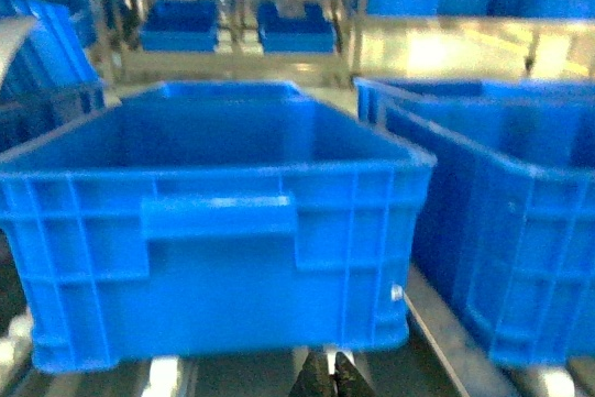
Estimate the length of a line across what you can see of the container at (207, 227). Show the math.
True size: about 29.1 cm
Edge pixels: (10, 243), (417, 212)
Apparent size = sqrt((417 - 10)^2 + (243 - 212)^2) = 408 px
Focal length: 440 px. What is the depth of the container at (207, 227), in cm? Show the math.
Distance = focal length * true size / apparent size = 440 * 29.1 / 408 = 31.4 cm
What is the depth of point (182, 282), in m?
0.328
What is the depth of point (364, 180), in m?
0.308
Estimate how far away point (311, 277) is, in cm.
34.1
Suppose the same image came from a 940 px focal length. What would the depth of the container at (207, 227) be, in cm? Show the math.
Distance = focal length * true size / apparent size = 940 * 29.1 / 408 = 67.0 cm
